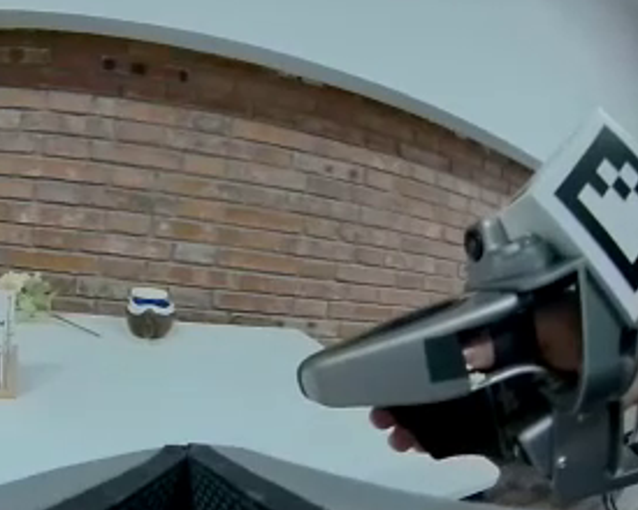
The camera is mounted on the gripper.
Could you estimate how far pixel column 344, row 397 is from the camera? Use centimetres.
Pixel column 344, row 397 sits about 14.3 cm away.

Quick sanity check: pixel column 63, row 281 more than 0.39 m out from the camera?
yes

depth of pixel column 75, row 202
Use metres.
Depth: 0.702 m.

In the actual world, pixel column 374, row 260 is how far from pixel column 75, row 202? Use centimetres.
Approximately 88.5 cm.

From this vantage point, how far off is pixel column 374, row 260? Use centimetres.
About 114.7 cm.

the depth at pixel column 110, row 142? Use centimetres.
Roughly 73.2 cm from the viewpoint.

